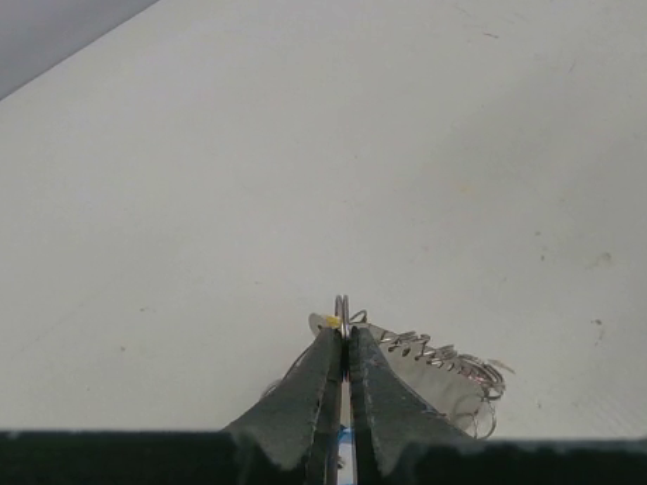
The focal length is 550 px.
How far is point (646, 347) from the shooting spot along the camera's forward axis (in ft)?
0.88

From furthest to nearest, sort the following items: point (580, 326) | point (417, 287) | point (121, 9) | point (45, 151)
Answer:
1. point (121, 9)
2. point (45, 151)
3. point (417, 287)
4. point (580, 326)

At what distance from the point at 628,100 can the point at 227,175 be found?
0.908 ft

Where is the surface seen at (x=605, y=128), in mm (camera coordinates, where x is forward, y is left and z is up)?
(351, -182, 74)

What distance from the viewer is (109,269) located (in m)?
0.37

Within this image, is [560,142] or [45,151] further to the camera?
[45,151]

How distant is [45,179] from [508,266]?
1.147 ft

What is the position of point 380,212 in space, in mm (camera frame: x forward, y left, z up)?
(351, -36, 18)

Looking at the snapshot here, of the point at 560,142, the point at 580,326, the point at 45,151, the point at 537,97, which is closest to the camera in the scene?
the point at 580,326

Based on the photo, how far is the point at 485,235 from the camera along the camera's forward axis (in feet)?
1.07

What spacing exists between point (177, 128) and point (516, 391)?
0.31 meters

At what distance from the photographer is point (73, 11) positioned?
0.52 m

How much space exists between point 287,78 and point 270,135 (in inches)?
2.40

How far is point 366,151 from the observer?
0.38 meters

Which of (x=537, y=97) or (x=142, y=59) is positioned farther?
(x=142, y=59)

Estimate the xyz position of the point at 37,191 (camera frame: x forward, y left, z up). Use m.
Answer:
(0.432, 0.218, 0.038)

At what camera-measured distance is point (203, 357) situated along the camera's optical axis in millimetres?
321

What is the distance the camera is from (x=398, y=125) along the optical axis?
1.279 feet

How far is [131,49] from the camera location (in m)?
0.51

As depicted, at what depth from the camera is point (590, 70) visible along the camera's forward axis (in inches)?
15.00

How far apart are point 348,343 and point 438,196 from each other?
9.30 inches

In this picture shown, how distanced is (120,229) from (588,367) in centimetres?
31.0

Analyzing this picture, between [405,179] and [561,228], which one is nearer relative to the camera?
[561,228]
